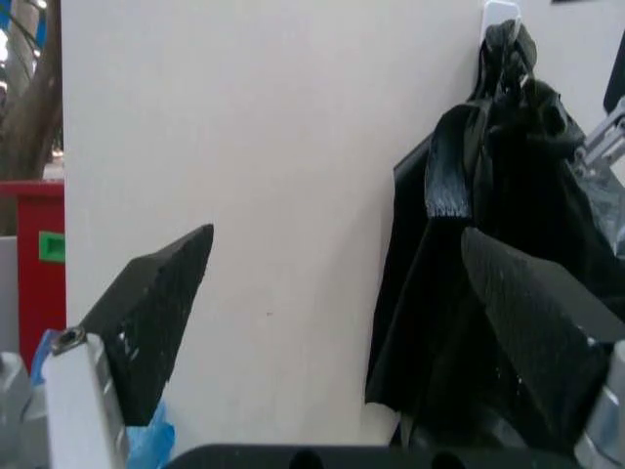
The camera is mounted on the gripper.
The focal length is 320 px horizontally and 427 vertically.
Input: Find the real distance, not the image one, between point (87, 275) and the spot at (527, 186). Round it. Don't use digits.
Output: sixty-three centimetres
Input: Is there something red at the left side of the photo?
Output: Yes, there is.
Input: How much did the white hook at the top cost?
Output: I can't tell from the photo.
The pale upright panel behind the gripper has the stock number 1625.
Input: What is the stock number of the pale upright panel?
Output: It's 1625.
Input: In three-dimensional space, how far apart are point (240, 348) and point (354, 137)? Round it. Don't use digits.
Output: thirty centimetres
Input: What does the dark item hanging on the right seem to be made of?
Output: It seems to be made of thin, shiny plastic.
